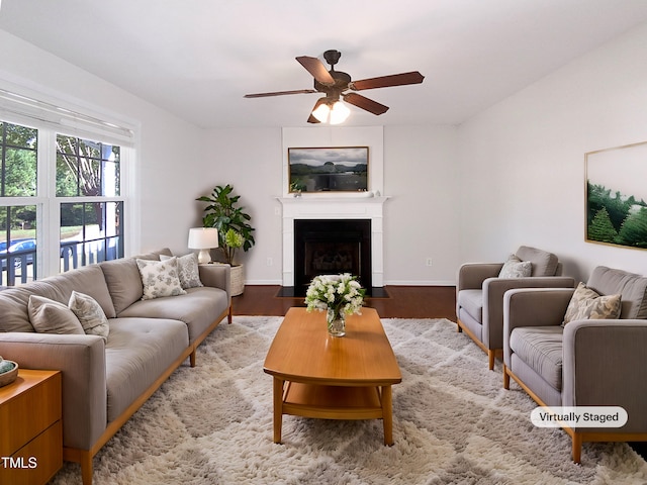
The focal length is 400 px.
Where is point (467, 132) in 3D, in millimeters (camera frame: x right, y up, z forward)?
(2064, 1572, 5688)

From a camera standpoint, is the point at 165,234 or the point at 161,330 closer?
the point at 161,330

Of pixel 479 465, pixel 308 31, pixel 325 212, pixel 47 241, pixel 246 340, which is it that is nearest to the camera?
pixel 479 465

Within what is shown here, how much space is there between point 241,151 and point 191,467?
495 centimetres

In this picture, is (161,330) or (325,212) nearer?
(161,330)

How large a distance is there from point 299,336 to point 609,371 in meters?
1.76

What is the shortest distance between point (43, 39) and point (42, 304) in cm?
187

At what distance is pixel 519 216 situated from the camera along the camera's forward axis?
4332 mm

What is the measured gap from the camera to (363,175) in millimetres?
6066

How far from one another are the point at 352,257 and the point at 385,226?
700mm

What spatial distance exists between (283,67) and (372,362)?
2500 mm

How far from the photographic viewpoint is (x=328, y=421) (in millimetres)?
2402

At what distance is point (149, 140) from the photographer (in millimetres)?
4516

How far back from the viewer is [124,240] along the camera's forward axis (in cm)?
427

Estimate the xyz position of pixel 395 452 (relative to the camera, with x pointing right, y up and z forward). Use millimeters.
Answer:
(383, -1113, 2105)

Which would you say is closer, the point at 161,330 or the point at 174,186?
the point at 161,330

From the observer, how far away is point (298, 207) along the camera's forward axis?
6062 millimetres

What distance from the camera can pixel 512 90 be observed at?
4.18m

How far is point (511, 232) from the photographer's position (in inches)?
178

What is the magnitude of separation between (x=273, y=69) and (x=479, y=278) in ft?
9.20

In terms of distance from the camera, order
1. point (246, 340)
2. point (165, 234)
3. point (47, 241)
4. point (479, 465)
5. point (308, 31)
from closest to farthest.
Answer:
point (479, 465), point (308, 31), point (47, 241), point (246, 340), point (165, 234)

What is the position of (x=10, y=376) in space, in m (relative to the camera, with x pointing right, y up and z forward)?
(-1.37, -0.59, 1.73)

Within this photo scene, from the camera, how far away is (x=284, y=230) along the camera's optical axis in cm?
609
